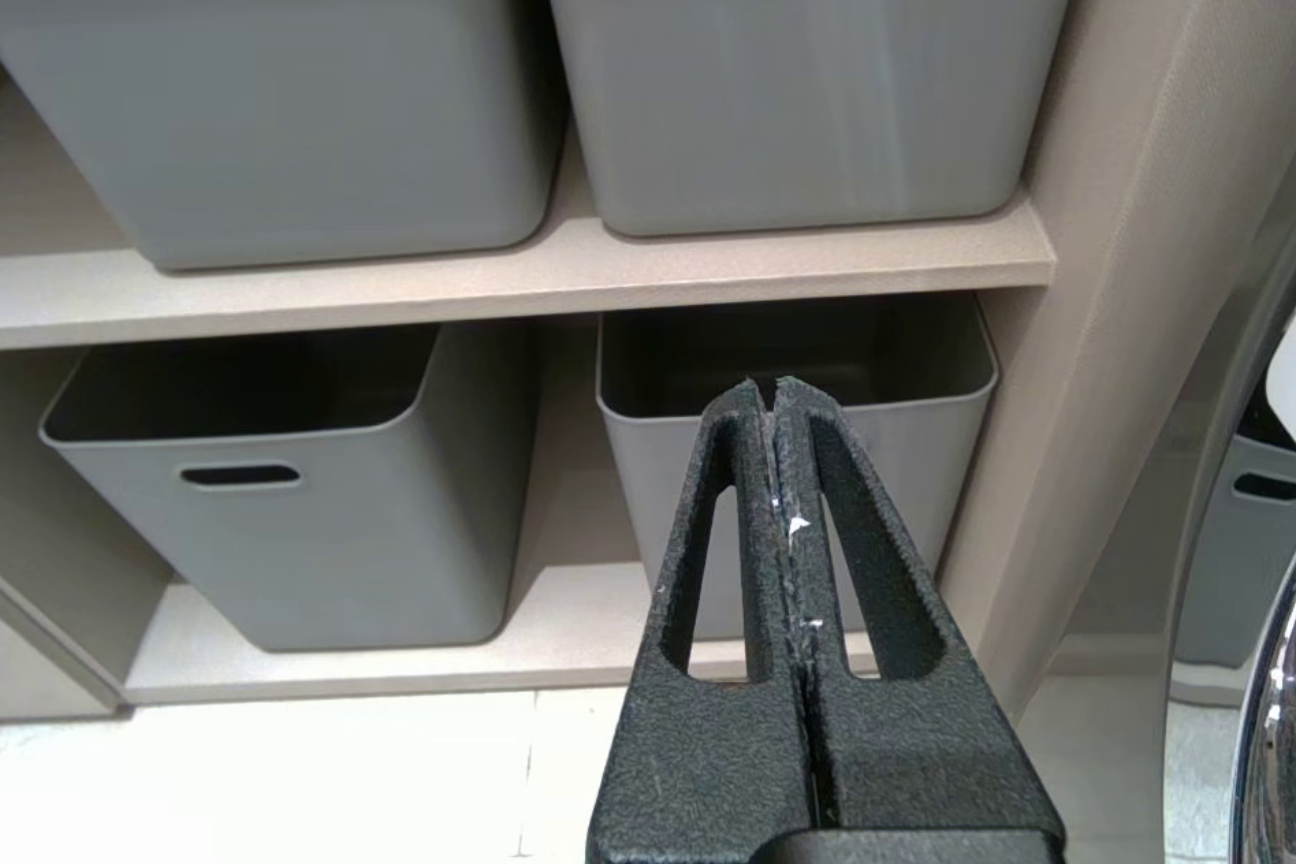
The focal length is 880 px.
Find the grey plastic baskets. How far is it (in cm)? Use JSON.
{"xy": [297, 491], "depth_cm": 59.7}
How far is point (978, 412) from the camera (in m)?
0.547
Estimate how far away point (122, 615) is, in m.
0.773
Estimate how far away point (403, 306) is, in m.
0.471
